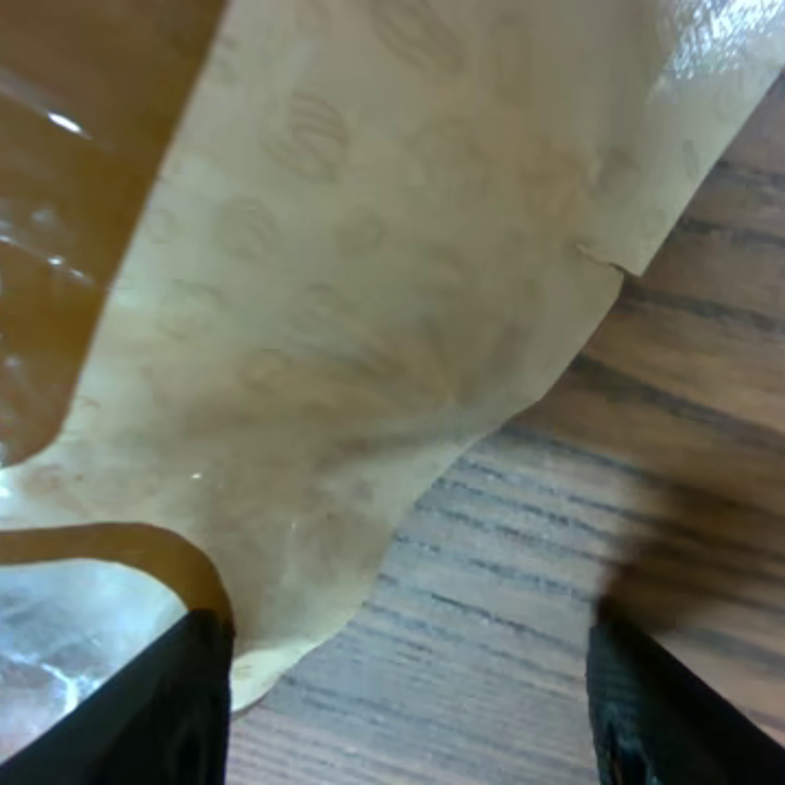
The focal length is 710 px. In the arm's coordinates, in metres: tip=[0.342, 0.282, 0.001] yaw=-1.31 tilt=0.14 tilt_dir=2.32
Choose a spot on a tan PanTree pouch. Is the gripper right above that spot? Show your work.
Tan PanTree pouch: at (182, 251)
Where the gripper would land: (430, 613)
Gap right in the image ~ -0.027 m
Gap up in the image ~ 0.053 m
Image right, in the arm's axes = (cos(yaw), sin(yaw)) = (cos(-1.31), sin(-1.31)) = (0.258, -0.966)
Image up, in the arm's axes = (-sin(yaw), cos(yaw)) = (0.966, 0.258)
Move = gap right * image right + gap up * image up = -0.027 * (0.258, -0.966) + 0.053 * (0.966, 0.258) = (0.044, 0.040) m
New position = tip + move = (0.342, 0.282) + (0.044, 0.040) = (0.386, 0.322) m
Length of the move = sqrt(0.044**2 + 0.040**2) = 0.059 m
Lined up (within 0.02 m)? 0.059 >= 0.02, so no
